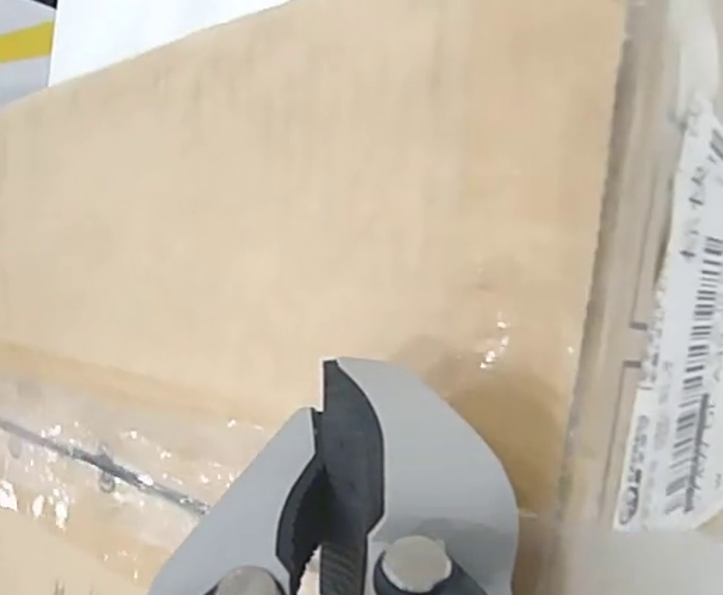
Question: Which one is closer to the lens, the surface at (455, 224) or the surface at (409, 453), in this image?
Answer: The surface at (409, 453).

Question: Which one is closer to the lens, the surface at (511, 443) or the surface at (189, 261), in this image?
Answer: The surface at (511, 443).

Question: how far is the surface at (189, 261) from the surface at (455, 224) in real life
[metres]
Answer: Just about 0.079 m.

